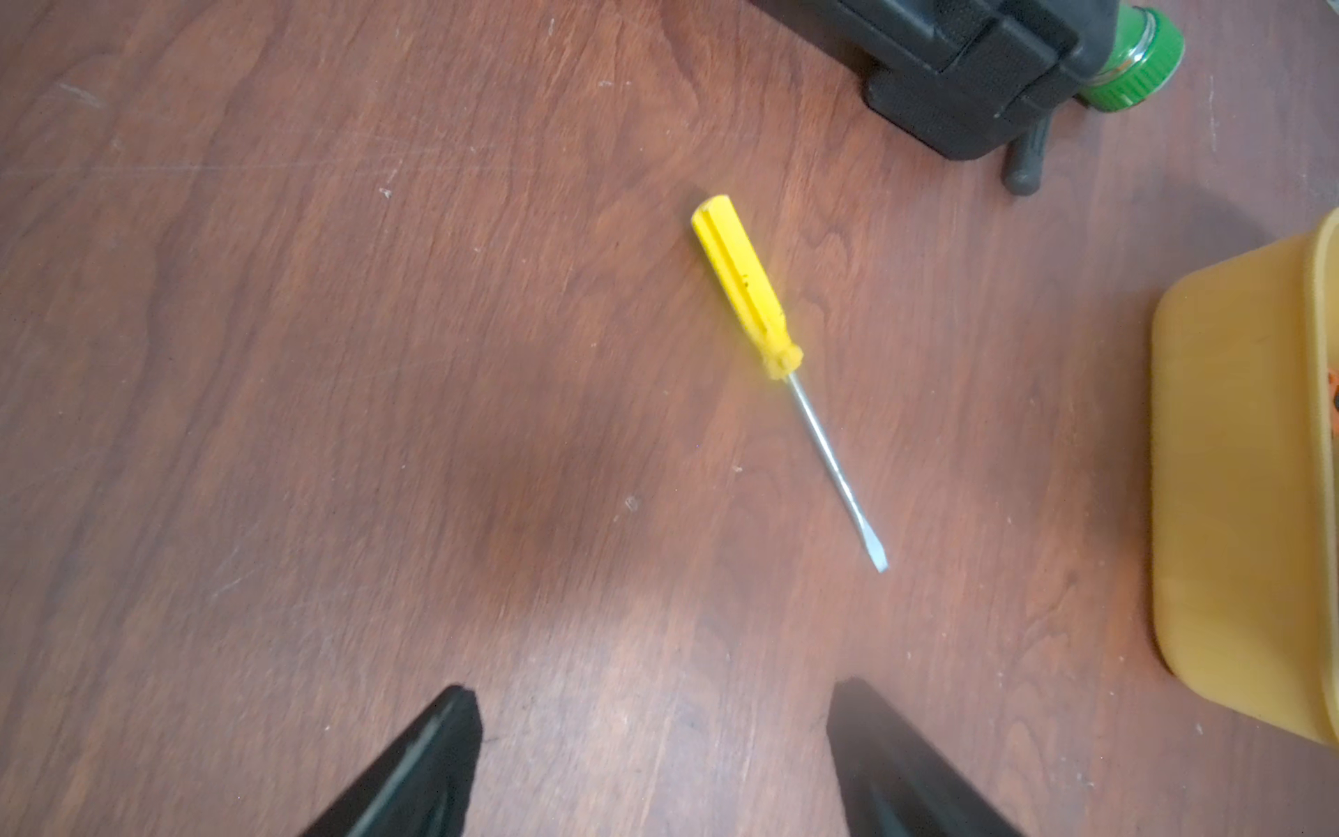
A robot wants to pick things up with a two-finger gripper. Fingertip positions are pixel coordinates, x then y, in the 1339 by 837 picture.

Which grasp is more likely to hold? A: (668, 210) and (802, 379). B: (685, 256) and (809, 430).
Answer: A

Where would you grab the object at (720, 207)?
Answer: [[705, 317], [773, 276]]

